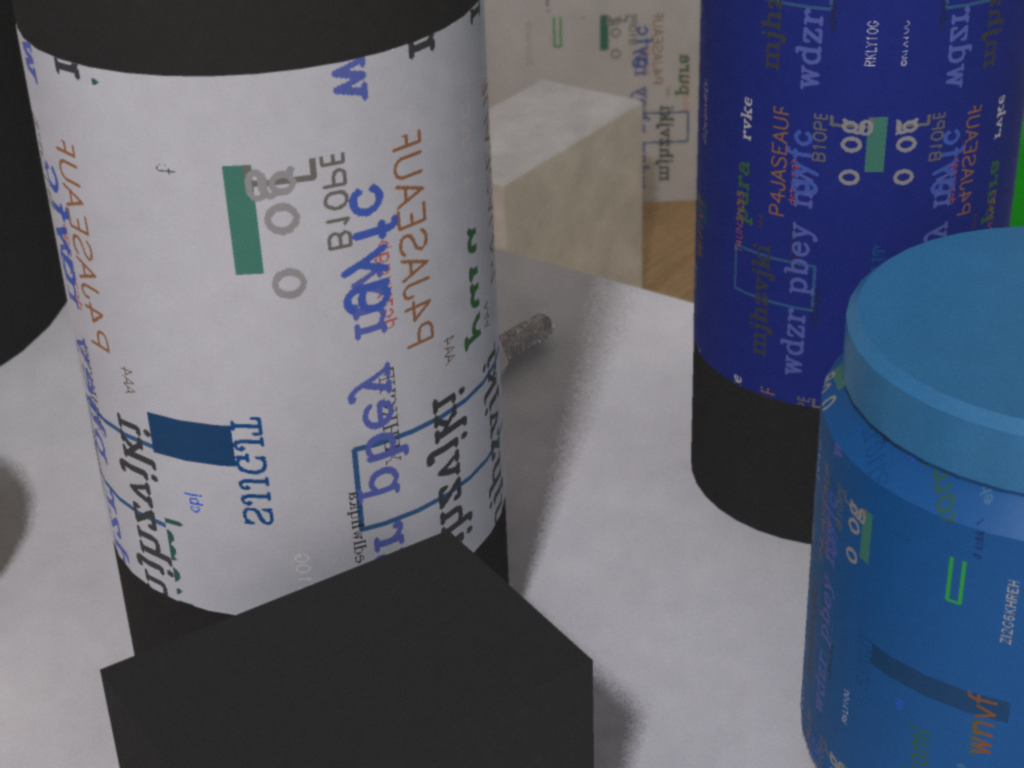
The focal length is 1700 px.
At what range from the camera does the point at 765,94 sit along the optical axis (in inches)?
14.85

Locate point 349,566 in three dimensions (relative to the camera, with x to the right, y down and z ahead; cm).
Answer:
(-3.3, 3.7, 34.1)

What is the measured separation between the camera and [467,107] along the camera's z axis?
318mm

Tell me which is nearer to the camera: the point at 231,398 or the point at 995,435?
the point at 995,435

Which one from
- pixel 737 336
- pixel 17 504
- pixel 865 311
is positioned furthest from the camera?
pixel 17 504

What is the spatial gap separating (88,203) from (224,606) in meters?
0.09

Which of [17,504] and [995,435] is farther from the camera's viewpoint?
[17,504]

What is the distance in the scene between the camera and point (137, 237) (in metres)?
0.31

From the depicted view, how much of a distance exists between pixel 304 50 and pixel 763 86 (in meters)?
0.13

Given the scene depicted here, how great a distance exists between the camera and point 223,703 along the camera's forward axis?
0.29m

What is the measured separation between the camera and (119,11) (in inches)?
11.19

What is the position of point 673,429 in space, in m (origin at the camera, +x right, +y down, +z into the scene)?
(0.045, 0.013, 0.477)

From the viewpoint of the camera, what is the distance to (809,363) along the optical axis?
1.321 ft

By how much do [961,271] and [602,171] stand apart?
2.02m

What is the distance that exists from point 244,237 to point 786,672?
0.543ft

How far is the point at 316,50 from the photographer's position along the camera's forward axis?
0.945ft

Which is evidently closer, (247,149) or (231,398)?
(247,149)

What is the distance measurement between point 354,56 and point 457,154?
0.112 feet

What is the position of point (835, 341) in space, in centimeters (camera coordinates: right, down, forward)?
(7.6, -1.0, 39.8)

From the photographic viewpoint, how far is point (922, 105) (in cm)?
36.8

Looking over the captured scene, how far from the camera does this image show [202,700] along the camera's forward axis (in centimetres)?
29.0

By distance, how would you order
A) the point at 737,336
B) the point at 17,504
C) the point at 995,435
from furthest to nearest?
the point at 17,504 > the point at 737,336 > the point at 995,435
